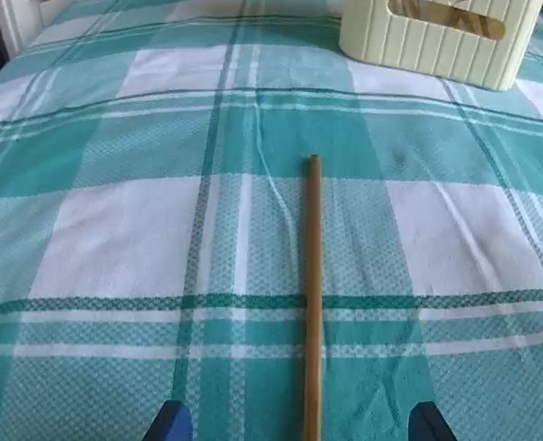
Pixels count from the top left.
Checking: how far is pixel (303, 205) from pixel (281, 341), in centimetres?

7.6 centimetres

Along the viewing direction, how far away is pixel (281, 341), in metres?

0.155 metres

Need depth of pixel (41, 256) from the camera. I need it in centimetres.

18.5 centimetres

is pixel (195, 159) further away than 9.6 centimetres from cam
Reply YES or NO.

YES

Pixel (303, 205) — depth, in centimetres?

20.7 centimetres

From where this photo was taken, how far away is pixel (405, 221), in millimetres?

201 millimetres

